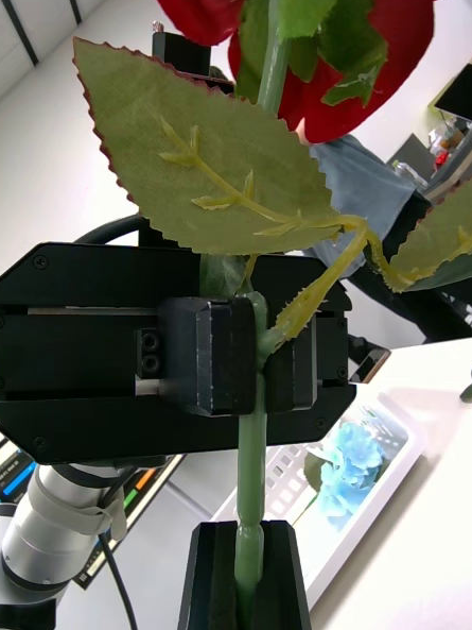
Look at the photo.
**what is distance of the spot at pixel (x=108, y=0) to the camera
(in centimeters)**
245.5 cm.

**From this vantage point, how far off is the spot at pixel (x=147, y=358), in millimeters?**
119 mm.

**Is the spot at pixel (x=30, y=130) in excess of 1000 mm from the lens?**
Yes.

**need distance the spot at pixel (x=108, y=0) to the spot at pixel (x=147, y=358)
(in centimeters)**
306.2 cm.

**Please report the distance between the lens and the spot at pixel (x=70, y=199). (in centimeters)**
226.2 cm.

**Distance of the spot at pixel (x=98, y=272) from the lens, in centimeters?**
12.6 cm.

